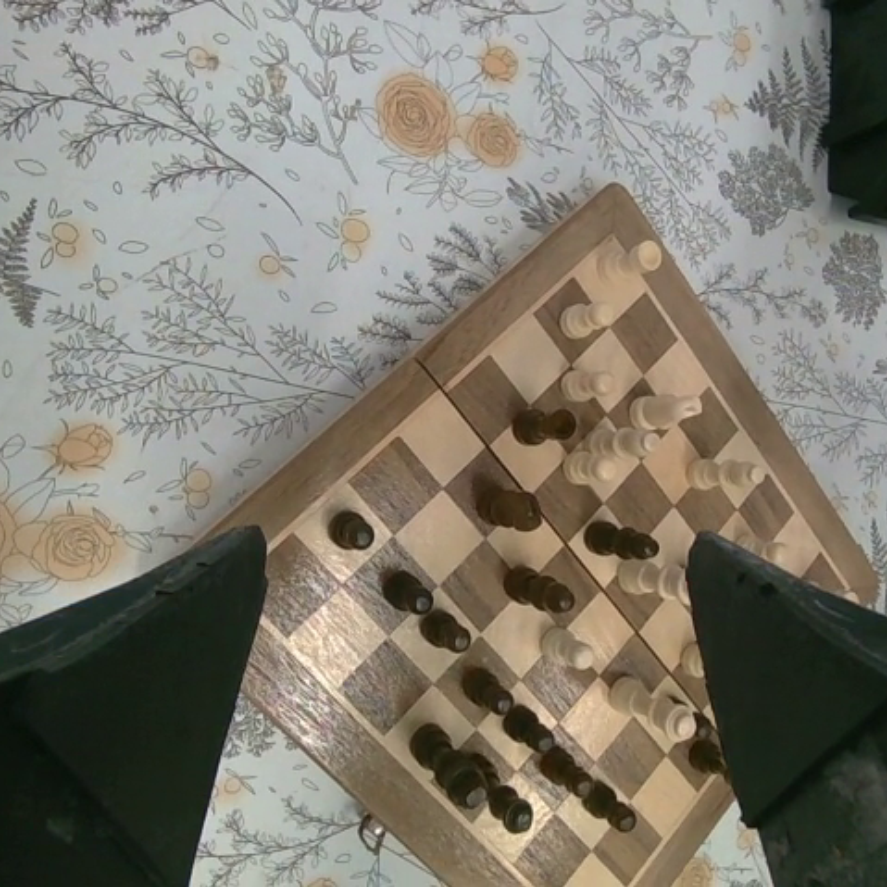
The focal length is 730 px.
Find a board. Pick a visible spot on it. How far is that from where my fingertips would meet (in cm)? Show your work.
Where the fingertips would meet: at (471, 545), depth ≈ 14.9 cm
Board: at (343, 671), depth ≈ 29.9 cm
Forward = object depth - fingertip depth = 29.9 - 14.9 = 15.0 cm
Right of the fingertips ≈ -5.5 cm
Down from the fingertips ≈ 7.2 cm
Distance = √(forward² + right² + down²) = √(15.0² + (-5.5)² + 7.2²) = 17.5 cm
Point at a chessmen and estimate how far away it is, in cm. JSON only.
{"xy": [537, 591], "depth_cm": 30.6}
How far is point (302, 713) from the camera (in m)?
0.29
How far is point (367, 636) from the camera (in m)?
0.30
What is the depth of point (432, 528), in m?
0.32
